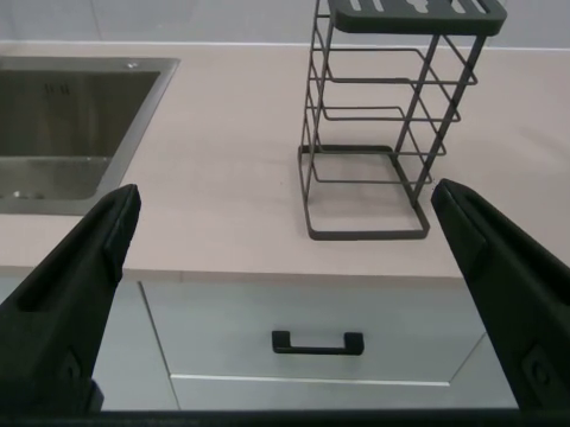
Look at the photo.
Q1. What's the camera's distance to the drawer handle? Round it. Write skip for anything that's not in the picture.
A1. 17 in or so.

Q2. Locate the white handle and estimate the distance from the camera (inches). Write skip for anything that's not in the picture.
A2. skip

